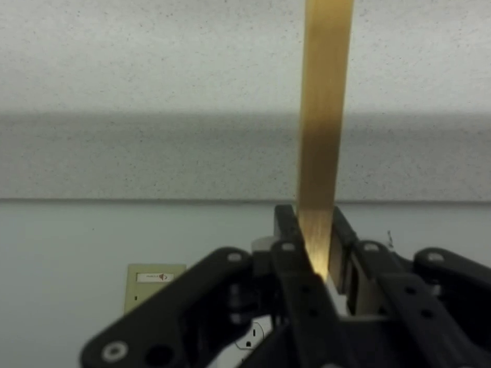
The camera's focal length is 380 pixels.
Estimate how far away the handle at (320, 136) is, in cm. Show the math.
Real span ~ 1.4 cm
Edge pixels: (300, 135), (340, 137)
Apparent span = sqrt((340 - 300)**2 + (137 - 135)**2) = 40 px
Depth = focal length * real span / apparent span = 380 * 1.4 / 40 = 13.3 cm
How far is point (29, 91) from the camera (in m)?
0.427
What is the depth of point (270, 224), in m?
0.488
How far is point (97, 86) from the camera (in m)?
0.413
